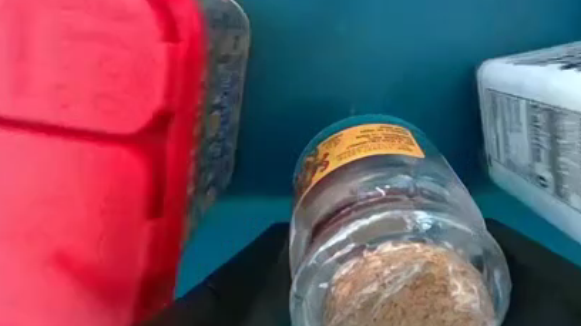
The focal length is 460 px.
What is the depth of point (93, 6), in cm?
6.4
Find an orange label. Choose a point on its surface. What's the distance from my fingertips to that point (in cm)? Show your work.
Where the fingertips would meet: at (381, 239), depth ≈ 11.0 cm
Orange label: at (368, 140), depth ≈ 10.3 cm
Forward = object depth − fingertip depth = 10.3 − 11.0 = -0.7 cm
Right of the fingertips ≈ -0.4 cm
Down from the fingertips ≈ -2.3 cm
Distance = √(forward² + right² + down²) = √((-0.7)² + (-0.4)² + (-2.3)²) = 2.4 cm
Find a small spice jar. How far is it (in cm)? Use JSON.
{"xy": [402, 285], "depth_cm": 6.9}
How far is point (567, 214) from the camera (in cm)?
10.0
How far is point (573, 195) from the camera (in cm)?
9.6
